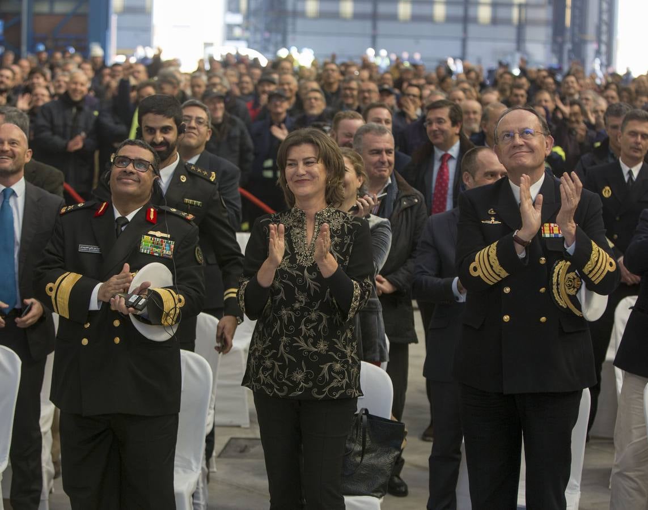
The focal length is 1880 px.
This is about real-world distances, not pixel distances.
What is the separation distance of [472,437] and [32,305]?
8.11 ft

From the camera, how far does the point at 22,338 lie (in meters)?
8.76

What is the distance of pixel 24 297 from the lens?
28.9ft

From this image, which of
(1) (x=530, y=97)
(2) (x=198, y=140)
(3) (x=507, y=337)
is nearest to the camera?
(3) (x=507, y=337)

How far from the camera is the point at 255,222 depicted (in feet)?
24.7

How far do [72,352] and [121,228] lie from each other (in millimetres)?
552

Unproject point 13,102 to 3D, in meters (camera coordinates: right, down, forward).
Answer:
(-3.74, -1.83, 22.67)

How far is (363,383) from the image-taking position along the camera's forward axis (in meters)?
8.33

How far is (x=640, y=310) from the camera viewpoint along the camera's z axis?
8350mm

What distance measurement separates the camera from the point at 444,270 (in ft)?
30.9

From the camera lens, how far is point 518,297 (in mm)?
6934

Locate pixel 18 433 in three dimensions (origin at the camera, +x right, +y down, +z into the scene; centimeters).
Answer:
(-142, 83, 873)

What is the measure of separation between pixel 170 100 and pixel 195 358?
158 centimetres

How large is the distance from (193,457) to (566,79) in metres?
17.7

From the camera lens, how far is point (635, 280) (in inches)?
452

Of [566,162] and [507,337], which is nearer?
[507,337]

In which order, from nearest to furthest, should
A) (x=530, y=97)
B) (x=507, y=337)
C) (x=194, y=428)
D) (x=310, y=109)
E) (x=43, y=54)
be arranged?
(x=507, y=337) → (x=194, y=428) → (x=310, y=109) → (x=530, y=97) → (x=43, y=54)

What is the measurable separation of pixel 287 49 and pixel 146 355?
73209 mm

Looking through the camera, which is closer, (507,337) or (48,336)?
(507,337)

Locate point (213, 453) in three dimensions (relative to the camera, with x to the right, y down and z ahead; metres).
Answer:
(-0.62, 1.11, 10.58)

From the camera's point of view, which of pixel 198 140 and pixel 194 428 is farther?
pixel 198 140

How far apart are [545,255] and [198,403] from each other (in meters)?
2.16

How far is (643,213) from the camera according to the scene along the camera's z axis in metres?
8.35
